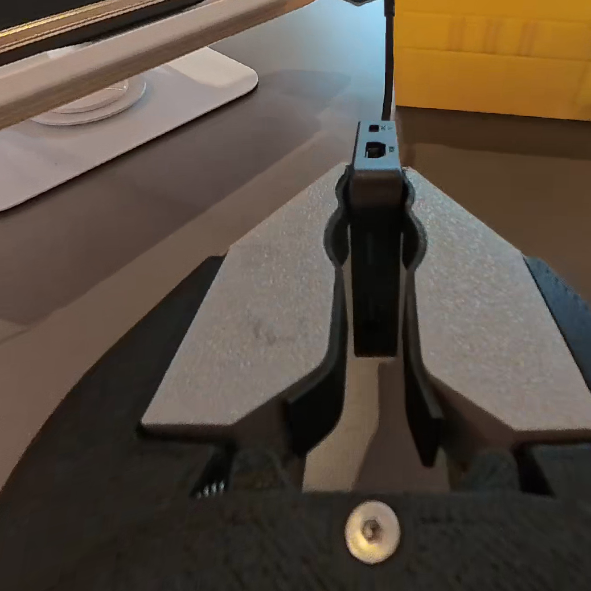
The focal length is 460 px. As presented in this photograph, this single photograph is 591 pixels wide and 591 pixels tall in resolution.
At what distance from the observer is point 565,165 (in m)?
0.272

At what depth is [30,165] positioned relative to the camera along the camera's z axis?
32.0cm

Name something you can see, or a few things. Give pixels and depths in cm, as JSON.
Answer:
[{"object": "thin black lead", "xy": [388, 45], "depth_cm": 30.0}, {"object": "small black HDMI switch", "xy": [376, 147], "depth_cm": 12.4}]

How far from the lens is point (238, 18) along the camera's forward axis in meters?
0.255

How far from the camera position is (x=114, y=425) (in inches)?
2.93

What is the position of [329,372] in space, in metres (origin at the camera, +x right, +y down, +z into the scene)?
(0.006, 0.011, 0.076)

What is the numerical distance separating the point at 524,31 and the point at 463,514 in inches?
11.88

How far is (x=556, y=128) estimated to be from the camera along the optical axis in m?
0.296

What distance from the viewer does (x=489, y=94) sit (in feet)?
0.967

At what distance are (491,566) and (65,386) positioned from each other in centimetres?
21.1

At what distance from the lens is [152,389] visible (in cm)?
7.8

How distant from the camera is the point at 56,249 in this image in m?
0.278

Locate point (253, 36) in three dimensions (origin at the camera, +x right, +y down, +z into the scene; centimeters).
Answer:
(-4.0, -25.6, 42.3)

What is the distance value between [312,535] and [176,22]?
0.256 meters
